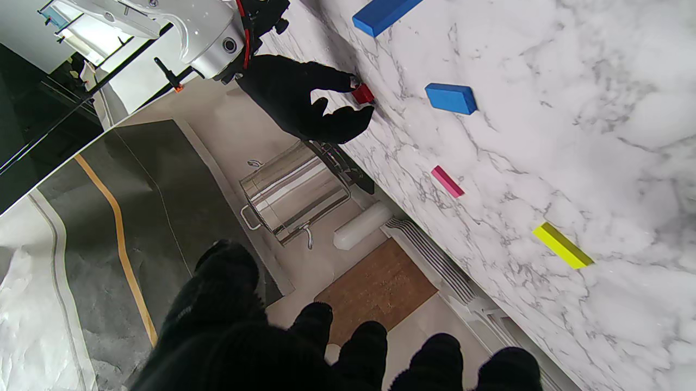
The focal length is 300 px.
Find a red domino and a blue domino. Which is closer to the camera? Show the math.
Red domino: at (453, 188), depth ≈ 34.1 cm
Blue domino: at (450, 96), depth ≈ 22.0 cm
Comparison: 22.0 < 34.1
Closer to the camera: blue domino
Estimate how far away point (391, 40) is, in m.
0.244
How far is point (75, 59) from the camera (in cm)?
387.5
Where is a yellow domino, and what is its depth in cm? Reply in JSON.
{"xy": [566, 250], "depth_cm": 23.5}
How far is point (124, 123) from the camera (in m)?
0.989
